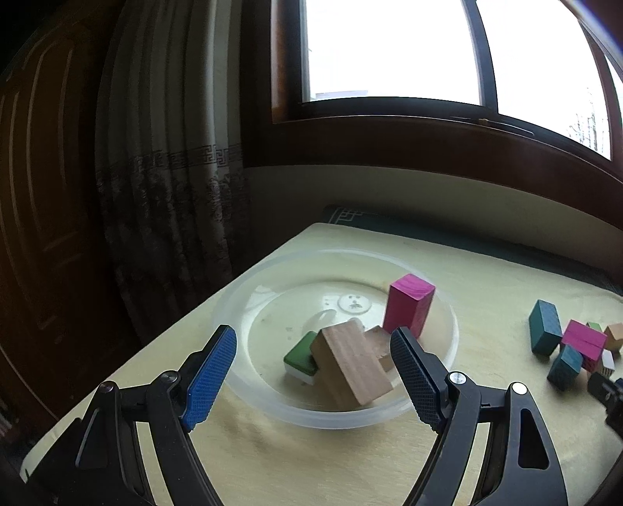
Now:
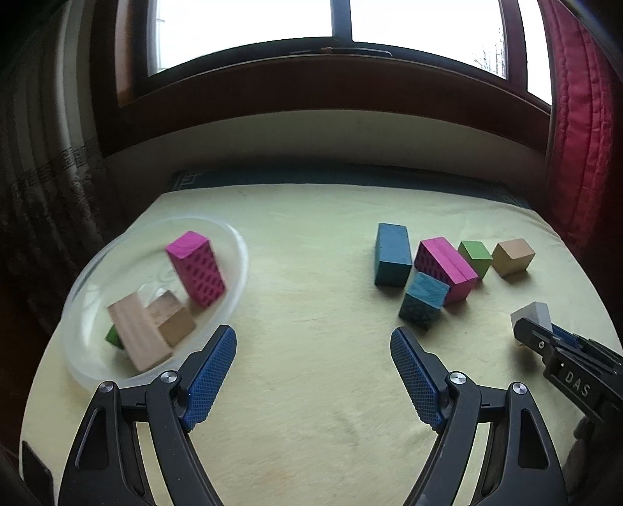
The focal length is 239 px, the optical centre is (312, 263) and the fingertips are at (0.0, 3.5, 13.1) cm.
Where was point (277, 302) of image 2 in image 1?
[467, 356]
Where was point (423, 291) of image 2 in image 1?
[570, 359]
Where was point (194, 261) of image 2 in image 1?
[421, 305]
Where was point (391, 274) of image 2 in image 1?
[545, 344]
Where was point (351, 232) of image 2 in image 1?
[511, 303]
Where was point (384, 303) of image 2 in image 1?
[538, 366]
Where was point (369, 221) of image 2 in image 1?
[522, 295]
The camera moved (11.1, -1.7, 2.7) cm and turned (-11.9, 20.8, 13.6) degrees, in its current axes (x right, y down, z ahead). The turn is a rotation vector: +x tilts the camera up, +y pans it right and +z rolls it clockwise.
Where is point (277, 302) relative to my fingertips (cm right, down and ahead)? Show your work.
Same point in image 1: (467, 356)
Lens distortion: too large to triangulate
Estimated depth: about 20.0 cm
Right of the camera = (x - centre x) * depth / focal length = (277 - 312) * 20.0 / 239 = -2.9 cm
Down from the camera = (y - centre y) * depth / focal length = (302 - 263) * 20.0 / 239 = 3.3 cm
Offset = (right, down, depth) - fingertips = (-2.9, 3.3, 20.0) - (0.0, 3.5, 13.1) = (-2.9, -0.2, 6.9) cm
If I closed now, would that point be between the fingertips? no
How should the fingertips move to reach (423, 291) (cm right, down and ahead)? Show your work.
Same point in image 1: (570, 359)
Lens distortion: too large to triangulate
Estimated depth: about 16.5 cm
Right of the camera: about 8.3 cm
Down from the camera: about 2.1 cm
Offset = (right, down, depth) - fingertips = (8.3, 2.1, 16.5) - (0.0, 3.5, 13.1) = (8.3, -1.4, 3.4) cm
If I closed now, would that point be between the fingertips? no
